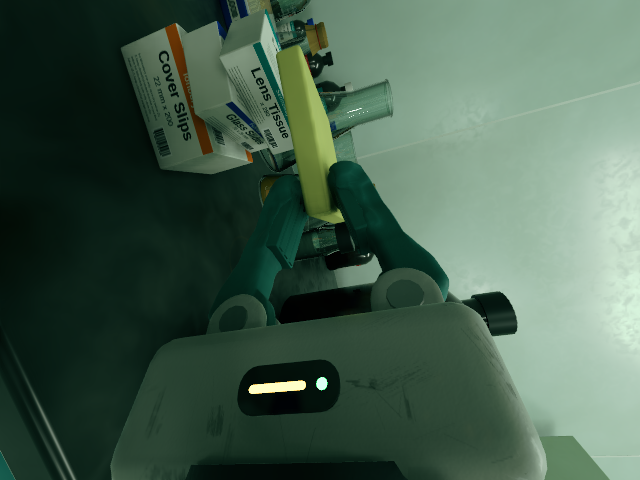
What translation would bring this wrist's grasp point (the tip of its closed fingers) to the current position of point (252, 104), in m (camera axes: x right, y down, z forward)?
(-0.049, -0.075, 0.063)

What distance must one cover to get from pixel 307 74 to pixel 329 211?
64mm

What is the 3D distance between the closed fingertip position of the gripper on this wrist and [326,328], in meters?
0.083

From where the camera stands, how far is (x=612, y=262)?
0.720m

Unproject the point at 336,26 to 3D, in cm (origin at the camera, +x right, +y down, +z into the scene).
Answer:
(4.8, -61.9, 71.9)

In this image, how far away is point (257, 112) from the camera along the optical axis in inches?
7.41

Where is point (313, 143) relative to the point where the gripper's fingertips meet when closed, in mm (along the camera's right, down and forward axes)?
(-2, -16, -13)

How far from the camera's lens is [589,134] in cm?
67.0

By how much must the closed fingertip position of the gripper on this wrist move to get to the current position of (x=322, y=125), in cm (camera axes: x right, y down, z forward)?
(0.2, -3.6, 1.2)

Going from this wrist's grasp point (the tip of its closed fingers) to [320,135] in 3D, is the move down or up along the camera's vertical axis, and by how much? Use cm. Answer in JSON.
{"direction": "up", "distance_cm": 2.4}

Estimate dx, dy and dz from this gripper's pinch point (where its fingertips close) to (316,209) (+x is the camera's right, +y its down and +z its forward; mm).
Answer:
(-1, 12, -13)

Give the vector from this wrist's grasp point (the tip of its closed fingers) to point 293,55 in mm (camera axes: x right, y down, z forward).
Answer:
(-11, -55, -12)

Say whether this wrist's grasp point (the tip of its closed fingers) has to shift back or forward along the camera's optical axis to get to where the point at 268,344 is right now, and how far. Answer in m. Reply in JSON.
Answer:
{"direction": "back", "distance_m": 0.070}

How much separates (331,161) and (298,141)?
0.037m

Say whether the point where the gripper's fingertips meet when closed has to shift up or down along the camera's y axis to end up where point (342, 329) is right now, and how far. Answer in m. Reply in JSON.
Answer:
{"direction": "down", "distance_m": 0.043}

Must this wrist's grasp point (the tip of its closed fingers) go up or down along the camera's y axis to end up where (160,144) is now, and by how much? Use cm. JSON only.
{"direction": "up", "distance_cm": 4.9}

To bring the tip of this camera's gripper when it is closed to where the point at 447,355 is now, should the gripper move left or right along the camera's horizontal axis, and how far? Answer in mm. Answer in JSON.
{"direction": "right", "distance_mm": 21}

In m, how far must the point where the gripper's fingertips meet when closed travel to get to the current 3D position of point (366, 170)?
0.707

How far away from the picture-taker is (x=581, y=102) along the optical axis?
659 millimetres

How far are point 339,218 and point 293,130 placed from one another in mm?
57
